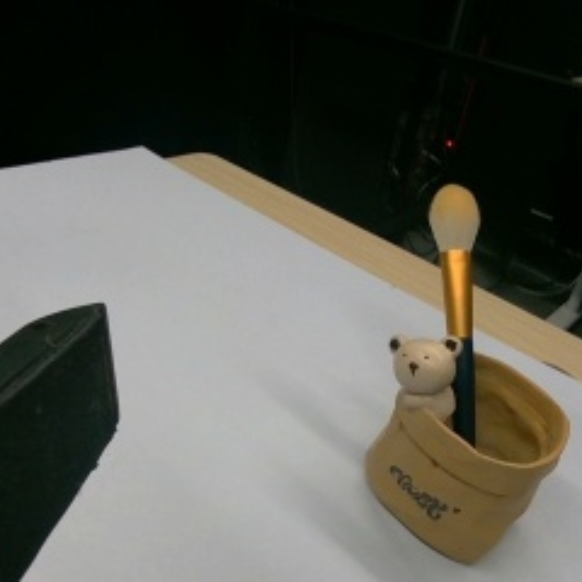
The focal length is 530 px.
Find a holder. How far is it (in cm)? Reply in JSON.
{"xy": [452, 488], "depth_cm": 23.4}
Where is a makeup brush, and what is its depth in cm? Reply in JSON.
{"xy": [454, 219], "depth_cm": 26.4}
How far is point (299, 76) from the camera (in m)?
1.609
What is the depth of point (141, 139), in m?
1.479
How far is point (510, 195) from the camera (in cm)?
200.6
